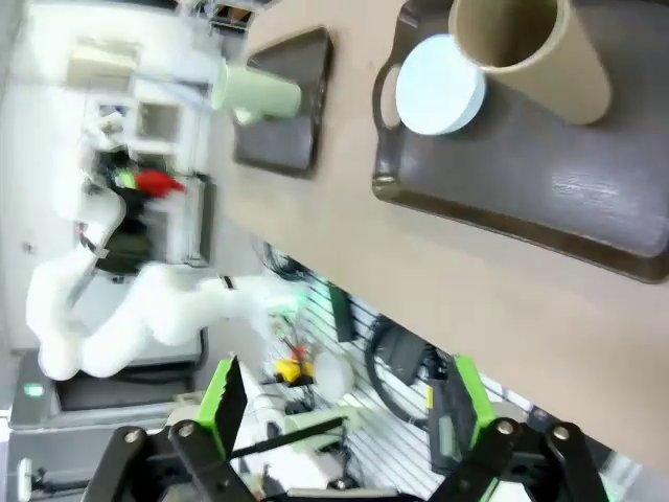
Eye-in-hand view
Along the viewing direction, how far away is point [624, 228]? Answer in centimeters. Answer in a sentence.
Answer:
Point [624, 228] sits 26 cm from the camera.
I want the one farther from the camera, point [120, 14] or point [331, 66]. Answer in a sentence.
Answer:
In this photo, of point [120, 14] and point [331, 66], the more distant one is point [120, 14].
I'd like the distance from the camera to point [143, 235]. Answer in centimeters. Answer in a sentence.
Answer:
Point [143, 235] is at a depth of 385 cm.
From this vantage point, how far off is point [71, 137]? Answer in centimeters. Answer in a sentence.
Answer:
The estimated depth of point [71, 137] from the camera is 303 cm.
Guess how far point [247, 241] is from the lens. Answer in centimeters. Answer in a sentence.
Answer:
Point [247, 241] has a depth from the camera of 307 cm.
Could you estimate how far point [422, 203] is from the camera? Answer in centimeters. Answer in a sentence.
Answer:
Point [422, 203] is at a depth of 44 cm.
